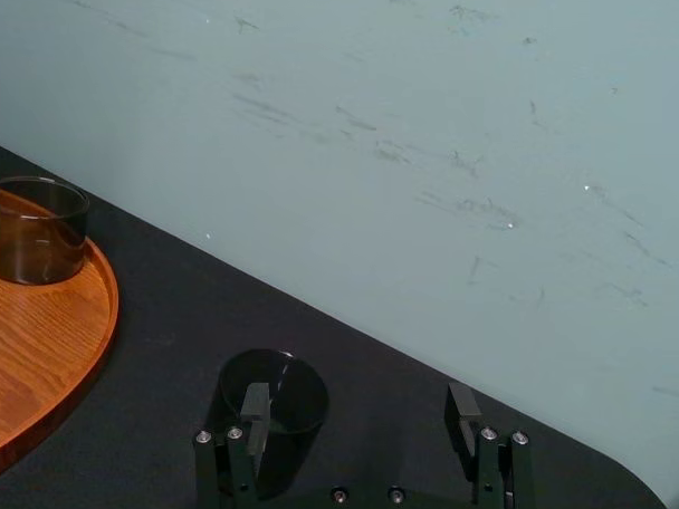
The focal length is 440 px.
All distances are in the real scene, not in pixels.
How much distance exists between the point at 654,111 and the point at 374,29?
224 mm

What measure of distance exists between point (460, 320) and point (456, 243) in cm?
7.8

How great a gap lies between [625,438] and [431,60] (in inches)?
15.50

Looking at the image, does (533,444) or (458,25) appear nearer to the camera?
(458,25)

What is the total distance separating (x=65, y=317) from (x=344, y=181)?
25.4 cm

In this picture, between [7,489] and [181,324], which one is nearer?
[7,489]

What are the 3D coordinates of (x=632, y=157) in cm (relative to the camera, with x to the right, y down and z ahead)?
(22.8, -7.5, 33.9)

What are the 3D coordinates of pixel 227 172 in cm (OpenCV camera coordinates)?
(-11.4, -8.3, 45.0)

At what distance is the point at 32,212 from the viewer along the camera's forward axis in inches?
13.74

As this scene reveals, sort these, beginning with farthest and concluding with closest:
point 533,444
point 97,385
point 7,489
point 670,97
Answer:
point 533,444 → point 670,97 → point 97,385 → point 7,489

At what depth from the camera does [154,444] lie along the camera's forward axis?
26.1 cm

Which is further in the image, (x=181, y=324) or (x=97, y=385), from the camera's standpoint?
(x=181, y=324)

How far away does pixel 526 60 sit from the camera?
1.114ft

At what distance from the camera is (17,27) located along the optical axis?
47.0 cm

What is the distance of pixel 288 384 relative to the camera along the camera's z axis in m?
0.295

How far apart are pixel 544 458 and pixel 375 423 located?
160mm

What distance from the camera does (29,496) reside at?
21.4cm

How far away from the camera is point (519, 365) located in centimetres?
42.1

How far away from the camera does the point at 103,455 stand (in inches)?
9.60

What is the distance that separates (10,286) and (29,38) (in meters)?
0.302

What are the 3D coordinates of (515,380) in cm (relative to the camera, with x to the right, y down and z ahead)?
(17.3, 12.4, 42.8)

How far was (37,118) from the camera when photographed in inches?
19.67

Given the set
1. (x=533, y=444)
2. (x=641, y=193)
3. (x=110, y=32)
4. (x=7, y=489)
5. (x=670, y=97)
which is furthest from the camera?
(x=110, y=32)
